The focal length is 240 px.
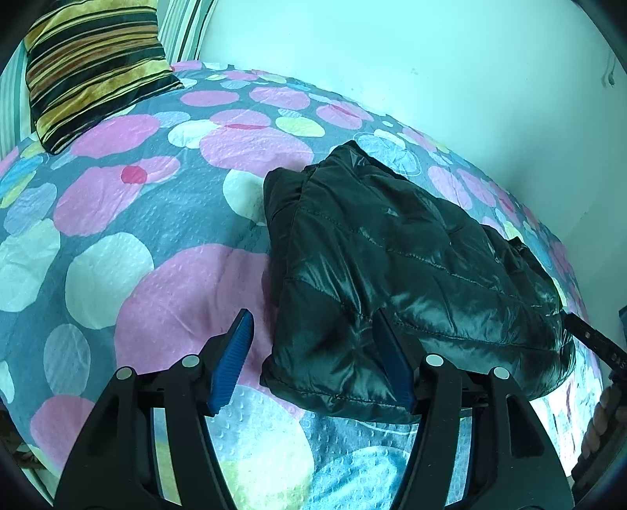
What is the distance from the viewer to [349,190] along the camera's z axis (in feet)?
0.611

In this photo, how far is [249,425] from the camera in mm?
113

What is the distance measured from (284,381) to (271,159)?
28.3 cm

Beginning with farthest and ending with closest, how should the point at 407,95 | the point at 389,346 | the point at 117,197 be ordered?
1. the point at 407,95
2. the point at 117,197
3. the point at 389,346

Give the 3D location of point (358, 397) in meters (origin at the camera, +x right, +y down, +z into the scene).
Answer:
(0.023, 0.075, 0.109)

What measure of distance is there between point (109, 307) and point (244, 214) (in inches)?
5.95

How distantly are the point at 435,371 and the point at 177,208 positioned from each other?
23.5cm

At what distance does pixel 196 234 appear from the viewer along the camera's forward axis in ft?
0.630

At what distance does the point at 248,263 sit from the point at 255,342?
67mm

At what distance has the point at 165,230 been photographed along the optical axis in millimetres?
183

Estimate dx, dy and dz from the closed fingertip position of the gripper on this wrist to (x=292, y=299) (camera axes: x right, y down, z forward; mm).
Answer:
(-11, -11, -5)

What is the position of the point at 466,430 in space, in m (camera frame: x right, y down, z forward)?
(0.135, 0.157, 0.137)

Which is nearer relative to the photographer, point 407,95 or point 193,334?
point 193,334

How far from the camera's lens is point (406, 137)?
594 mm

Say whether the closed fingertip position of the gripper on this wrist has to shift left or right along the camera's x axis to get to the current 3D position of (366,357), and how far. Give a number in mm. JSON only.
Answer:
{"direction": "right", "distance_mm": 28}

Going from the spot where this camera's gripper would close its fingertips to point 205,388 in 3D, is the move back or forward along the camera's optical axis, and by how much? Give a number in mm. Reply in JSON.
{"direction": "back", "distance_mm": 69}

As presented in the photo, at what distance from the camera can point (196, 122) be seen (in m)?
0.338

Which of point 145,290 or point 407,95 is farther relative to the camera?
point 407,95

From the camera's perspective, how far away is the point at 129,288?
0.140 m

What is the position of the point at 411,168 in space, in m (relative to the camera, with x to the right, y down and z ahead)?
(0.207, -0.182, 0.464)

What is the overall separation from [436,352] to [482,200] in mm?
589

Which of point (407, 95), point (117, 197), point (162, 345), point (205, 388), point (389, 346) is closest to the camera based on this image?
point (205, 388)

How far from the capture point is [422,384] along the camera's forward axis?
0.211 ft

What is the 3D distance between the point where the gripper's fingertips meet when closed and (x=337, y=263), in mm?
33

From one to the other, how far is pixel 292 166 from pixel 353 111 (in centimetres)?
42.3

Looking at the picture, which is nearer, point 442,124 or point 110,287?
point 110,287

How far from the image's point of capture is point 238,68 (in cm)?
68.1
